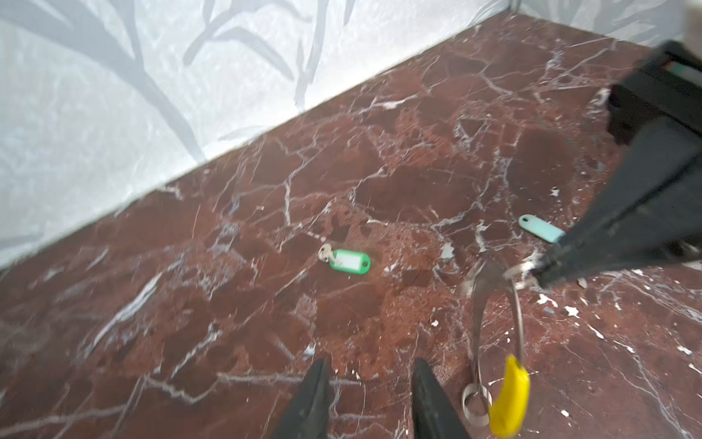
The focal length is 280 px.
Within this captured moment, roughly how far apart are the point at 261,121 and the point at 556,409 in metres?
0.562

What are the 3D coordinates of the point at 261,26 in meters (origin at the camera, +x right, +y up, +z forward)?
(-0.142, 0.291, 0.457)

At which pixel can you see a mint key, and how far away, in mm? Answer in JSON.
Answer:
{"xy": [540, 228], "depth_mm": 302}

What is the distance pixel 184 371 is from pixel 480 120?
489 mm

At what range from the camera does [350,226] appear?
0.359m

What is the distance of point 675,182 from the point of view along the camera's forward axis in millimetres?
105

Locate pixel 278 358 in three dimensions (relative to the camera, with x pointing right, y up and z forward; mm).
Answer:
(-69, -126, 283)

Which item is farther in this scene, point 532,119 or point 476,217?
point 532,119

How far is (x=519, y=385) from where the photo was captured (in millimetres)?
146

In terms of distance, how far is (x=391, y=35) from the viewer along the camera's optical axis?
0.580 m

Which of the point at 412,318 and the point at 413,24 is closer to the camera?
the point at 412,318

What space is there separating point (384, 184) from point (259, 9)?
0.326 meters

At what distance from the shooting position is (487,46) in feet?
1.849

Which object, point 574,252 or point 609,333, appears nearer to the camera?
point 574,252

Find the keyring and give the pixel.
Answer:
(477, 322)

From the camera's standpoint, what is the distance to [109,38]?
1.248 feet

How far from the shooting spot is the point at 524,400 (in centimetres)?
14.8

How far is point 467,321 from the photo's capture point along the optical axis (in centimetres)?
26.5

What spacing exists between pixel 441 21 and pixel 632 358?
26.42 inches
